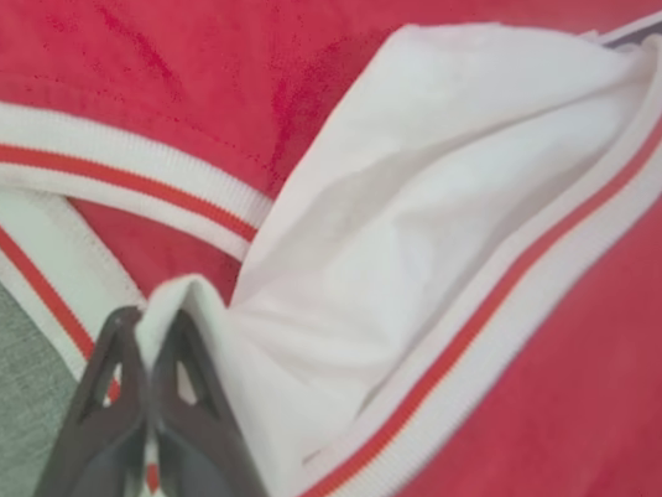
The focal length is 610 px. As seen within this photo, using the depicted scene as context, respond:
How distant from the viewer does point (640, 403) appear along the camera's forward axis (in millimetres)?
165

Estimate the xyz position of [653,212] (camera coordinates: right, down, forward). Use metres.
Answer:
(0.072, -0.009, 0.163)

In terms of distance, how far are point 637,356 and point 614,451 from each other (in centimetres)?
2.3

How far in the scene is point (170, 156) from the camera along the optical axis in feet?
0.425

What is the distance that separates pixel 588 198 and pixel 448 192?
0.034 m

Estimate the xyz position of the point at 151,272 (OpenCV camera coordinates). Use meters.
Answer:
(-0.040, 0.006, 0.134)

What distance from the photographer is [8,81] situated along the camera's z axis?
0.118m

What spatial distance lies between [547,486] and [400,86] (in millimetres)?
96

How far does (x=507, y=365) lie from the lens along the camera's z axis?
0.151 meters

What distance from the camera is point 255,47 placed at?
0.467 feet

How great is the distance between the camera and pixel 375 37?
0.151m

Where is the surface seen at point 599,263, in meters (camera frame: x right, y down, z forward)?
(0.059, 0.003, 0.160)

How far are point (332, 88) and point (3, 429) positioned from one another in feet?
0.376

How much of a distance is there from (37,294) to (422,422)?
0.090 m

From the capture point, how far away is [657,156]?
0.163 m

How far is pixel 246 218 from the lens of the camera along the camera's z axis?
5.36 inches

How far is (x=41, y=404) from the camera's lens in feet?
0.452

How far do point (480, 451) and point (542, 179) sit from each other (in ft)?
0.209
